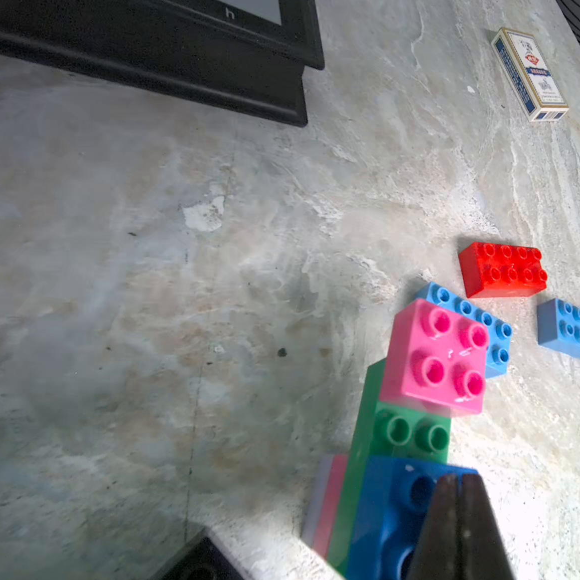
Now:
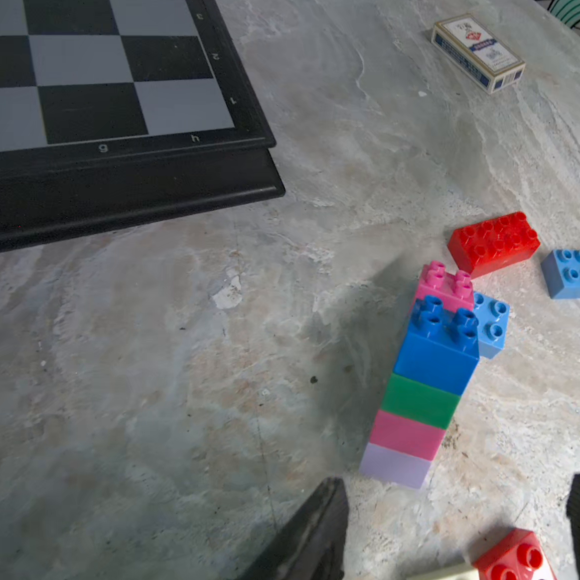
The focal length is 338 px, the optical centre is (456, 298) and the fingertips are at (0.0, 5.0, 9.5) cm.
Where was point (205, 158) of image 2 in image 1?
[232, 42]
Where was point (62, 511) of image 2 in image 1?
out of view
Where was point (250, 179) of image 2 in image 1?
[271, 91]
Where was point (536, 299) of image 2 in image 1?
[525, 340]
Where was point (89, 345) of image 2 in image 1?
out of view
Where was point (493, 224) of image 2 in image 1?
[512, 251]
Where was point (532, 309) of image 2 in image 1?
[520, 349]
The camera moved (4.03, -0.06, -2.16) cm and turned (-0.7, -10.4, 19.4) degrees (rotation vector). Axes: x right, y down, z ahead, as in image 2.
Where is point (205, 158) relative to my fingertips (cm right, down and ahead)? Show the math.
Same point in image 1: (232, 42)
Lens distortion: small, but non-square pixels can throw off triangulation
Depth ≈ 19.3 cm
Right of the camera ≈ -14.4 cm
Down from the camera ≈ -7.5 cm
From the fingertips = (right, down, depth) - fingertips = (-14.4, -7.5, 19.3) - (0.0, 5.0, 9.5) = (-14.4, -12.5, 9.8) cm
Is that point where the fingertips would close? no
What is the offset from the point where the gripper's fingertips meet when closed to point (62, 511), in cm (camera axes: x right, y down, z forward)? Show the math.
Same point in image 1: out of view, so can't triangulate
Depth ≈ 14.1 cm
Right of the camera ≈ -16.6 cm
Down from the camera ≈ 8.4 cm
From the fingertips = (right, down, depth) - fingertips = (-16.6, 8.4, 14.1) - (0.0, 5.0, 9.5) = (-16.6, 3.4, 4.6) cm
Is that point where the fingertips would close? no
